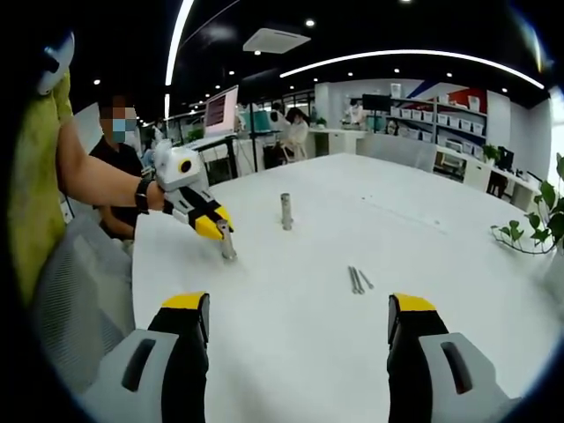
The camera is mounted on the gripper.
### From where this photo was taken, how far away is the cotter pins at x=357, y=278?
9.9 in

### From where this photo was taken, how far away is the spot at pixel x=218, y=100?
31.1 in

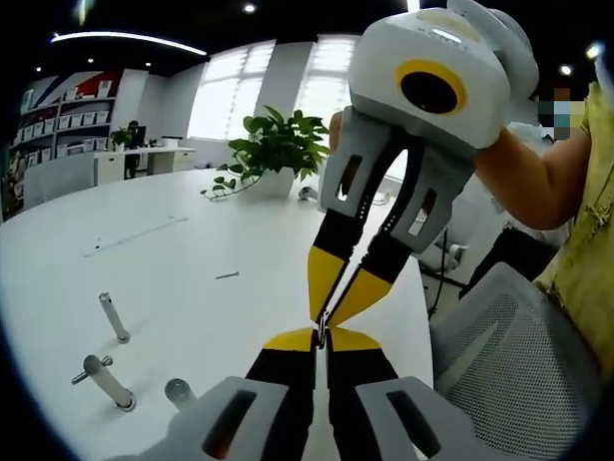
### From where this photo was taken, how far away is the spare cotter pin at x=227, y=277?
12.4 in

### From where this photo was taken, how far away is the spot at pixel x=361, y=79?
2.4 in

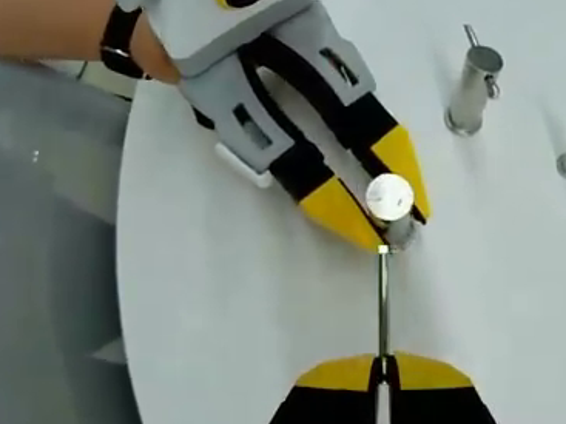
### From where this photo was taken, how far away is the spot at pixel x=551, y=242?
5.7 in

### From where this photo was taken, how far away is the spot at pixel x=540, y=383?
5.0 in

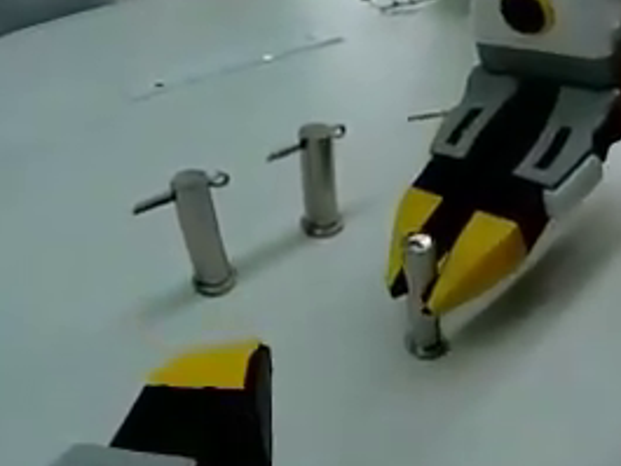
### From where this photo was taken, how far away is the held pin at x=420, y=296?
7.7 in

### From where this photo was taken, how far away is the spot at pixel x=376, y=78?
19.6 in

